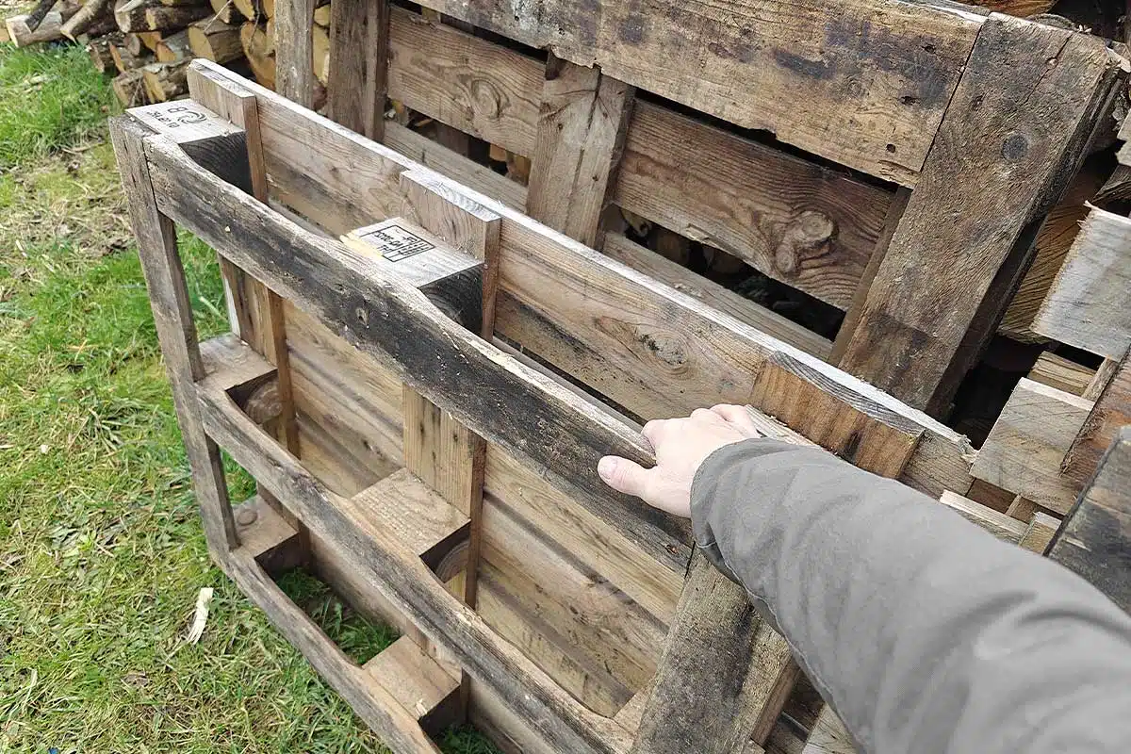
Does the camera see the wooden plank near (583, 299) from a shorter distance than the vertical wooden slat near (174, 329)? (Y/N)
Y
is the camera less than 2000 mm away from the surface at (567, 533)
(Y/N)
Y
Camera distance of the surface at (865, 509)? Roughly is fine.
about 785 mm
Give the 3D distance separating the vertical wooden slat near (174, 329) and the wooden plank near (583, 299). Roughly is fine.
about 723 mm
Figure out whether the surface at (994, 153) or the surface at (697, 38) is nearer the camera.
the surface at (994, 153)
How far are the surface at (697, 38) and the surface at (865, 509) from each other? Roughly is fine.
about 612 mm
